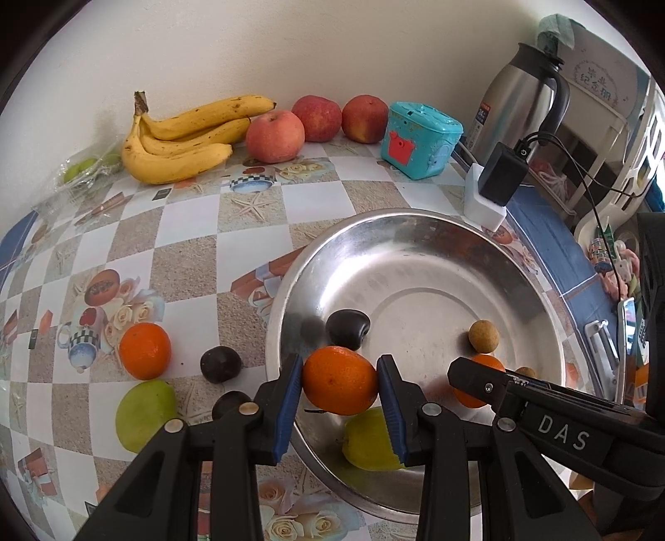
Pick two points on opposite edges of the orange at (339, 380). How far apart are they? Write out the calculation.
Actual size ≈ 3.0 cm
Opposite edges: (331, 412), (349, 349)
Size in the image = √((349 − 331)² + (412 − 349)²) = 66 px
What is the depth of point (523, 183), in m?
0.373
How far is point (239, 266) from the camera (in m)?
0.196
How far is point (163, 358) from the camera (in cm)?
13.4
